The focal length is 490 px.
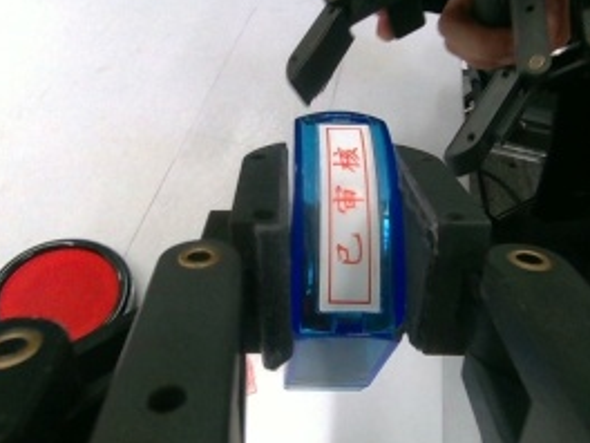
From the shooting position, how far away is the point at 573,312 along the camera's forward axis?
66 millimetres

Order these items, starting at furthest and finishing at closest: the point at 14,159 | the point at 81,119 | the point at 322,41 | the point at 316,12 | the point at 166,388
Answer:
the point at 316,12, the point at 81,119, the point at 14,159, the point at 322,41, the point at 166,388

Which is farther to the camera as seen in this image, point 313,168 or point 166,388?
point 313,168

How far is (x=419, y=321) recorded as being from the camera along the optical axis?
0.09 metres

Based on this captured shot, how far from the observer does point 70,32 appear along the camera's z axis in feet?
1.31

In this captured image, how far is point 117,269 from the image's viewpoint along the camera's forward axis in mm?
250

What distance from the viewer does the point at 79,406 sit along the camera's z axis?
65mm

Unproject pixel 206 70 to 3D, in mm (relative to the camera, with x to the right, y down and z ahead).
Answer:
(-70, -119, 387)

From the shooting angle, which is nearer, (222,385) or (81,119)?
(222,385)

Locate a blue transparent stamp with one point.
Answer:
(345, 242)

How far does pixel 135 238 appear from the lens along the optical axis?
0.28m

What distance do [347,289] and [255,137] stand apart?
10.76 inches

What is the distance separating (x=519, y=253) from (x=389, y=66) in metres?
0.37

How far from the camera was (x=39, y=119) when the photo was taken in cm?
33.1

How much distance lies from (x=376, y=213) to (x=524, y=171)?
4.165ft

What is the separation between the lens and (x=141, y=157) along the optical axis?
0.32 meters

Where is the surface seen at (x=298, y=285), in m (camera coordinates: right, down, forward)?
(0.001, 0.011, 0.087)
